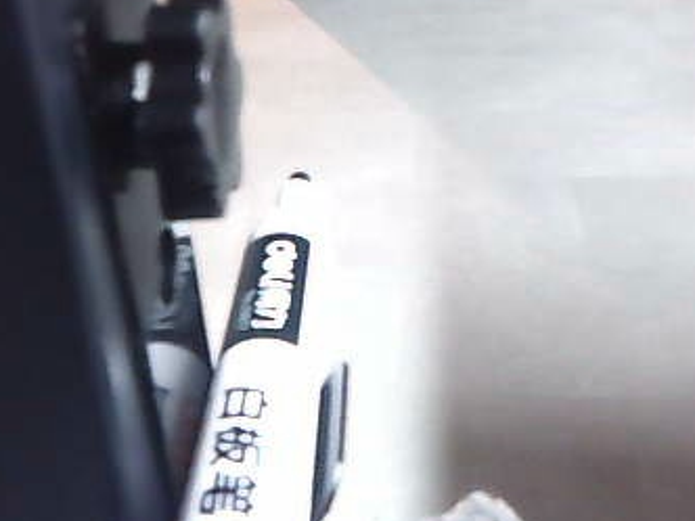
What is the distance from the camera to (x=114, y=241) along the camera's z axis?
9.0 centimetres

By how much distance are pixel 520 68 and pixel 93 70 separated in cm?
216.3

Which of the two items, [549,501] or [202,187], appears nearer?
[202,187]

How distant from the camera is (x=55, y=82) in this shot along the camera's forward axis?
0.255 feet

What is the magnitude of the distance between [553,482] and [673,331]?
35.9 cm

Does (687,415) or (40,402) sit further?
(687,415)

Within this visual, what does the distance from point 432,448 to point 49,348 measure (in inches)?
46.72

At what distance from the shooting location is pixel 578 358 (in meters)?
1.38

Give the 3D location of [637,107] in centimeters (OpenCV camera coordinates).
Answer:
(61.3, -32.4, 200.4)

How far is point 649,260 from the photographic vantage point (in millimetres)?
1567

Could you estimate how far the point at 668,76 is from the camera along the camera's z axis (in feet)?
6.98

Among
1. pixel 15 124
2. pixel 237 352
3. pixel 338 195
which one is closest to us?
pixel 15 124

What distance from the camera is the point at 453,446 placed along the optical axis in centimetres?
125.0

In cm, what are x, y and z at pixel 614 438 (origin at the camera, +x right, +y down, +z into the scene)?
(34.3, 22.7, 125.8)

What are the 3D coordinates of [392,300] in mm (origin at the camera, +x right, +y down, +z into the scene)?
(70, 61, 1493)

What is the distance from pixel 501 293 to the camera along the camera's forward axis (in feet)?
4.92

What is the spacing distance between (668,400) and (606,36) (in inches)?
49.34

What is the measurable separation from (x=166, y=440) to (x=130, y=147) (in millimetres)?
37

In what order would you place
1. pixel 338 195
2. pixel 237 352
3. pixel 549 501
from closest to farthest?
pixel 237 352
pixel 549 501
pixel 338 195

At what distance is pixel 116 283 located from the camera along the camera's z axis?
0.09 meters

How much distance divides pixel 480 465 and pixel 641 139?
93.6 centimetres

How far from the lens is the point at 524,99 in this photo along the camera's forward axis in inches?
80.05

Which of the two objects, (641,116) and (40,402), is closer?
(40,402)
